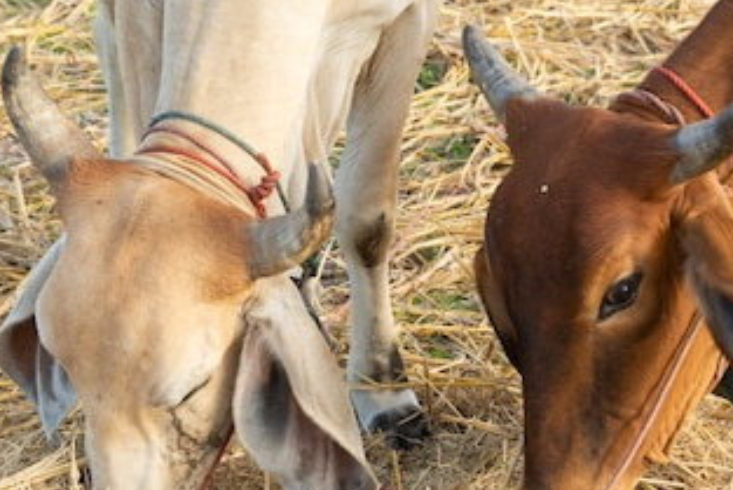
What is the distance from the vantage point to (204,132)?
26.0 feet

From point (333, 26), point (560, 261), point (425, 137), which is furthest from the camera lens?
point (425, 137)

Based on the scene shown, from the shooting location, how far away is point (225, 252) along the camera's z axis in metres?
7.58

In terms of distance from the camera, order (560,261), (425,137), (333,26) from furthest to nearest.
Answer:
(425,137) > (333,26) > (560,261)

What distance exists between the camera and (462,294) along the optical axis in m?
10.9

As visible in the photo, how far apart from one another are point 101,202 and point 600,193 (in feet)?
3.04

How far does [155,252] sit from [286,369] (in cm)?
41

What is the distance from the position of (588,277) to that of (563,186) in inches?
7.2

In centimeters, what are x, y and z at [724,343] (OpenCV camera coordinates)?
(58, 16, 707)

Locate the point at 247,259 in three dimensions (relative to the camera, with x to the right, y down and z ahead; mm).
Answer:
(-206, 24, 7598)

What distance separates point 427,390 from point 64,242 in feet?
7.24

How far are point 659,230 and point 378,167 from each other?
2858mm

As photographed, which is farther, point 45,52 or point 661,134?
point 45,52

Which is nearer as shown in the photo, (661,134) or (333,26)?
(661,134)

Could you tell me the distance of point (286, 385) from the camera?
7892 millimetres

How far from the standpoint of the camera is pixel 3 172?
1253 cm

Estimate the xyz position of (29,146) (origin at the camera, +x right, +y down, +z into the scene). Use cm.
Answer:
(-60, -18, 790)

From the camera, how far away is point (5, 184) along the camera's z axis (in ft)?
40.5

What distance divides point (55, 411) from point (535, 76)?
16.4ft

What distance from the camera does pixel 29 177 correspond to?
490 inches

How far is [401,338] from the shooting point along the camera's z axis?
413 inches

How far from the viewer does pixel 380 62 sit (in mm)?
9832
